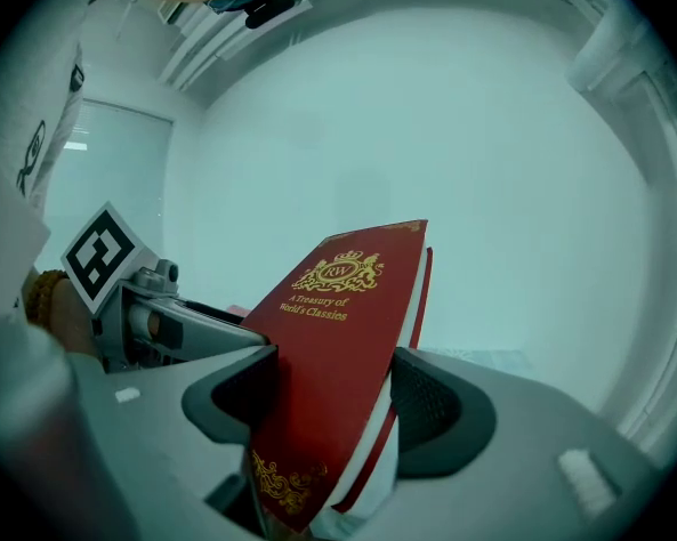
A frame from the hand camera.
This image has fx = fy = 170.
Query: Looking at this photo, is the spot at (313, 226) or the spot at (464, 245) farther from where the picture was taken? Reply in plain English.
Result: The spot at (313, 226), it's more distant.
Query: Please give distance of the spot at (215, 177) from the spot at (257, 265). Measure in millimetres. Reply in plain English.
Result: Just about 876 mm.
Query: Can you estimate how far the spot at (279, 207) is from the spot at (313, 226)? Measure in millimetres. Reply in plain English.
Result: The distance is about 259 mm.
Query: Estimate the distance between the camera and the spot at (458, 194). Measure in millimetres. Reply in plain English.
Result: Maybe 585 mm.
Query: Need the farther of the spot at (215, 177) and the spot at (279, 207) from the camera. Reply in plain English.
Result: The spot at (215, 177), it's more distant.
